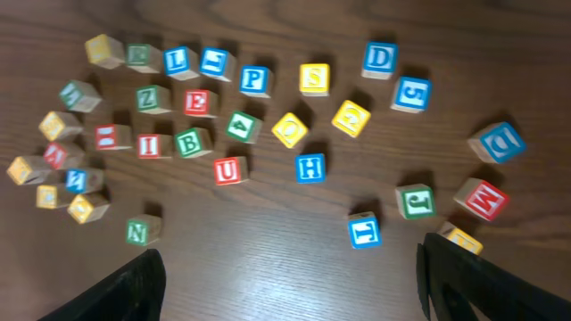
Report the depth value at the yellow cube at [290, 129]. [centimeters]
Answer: 32 centimeters
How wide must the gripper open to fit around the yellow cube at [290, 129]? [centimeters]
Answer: 3 centimeters
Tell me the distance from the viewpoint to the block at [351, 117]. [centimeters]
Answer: 31 centimeters
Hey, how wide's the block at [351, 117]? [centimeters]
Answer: 3 centimeters
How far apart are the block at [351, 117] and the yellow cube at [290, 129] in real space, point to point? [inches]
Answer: 3 inches
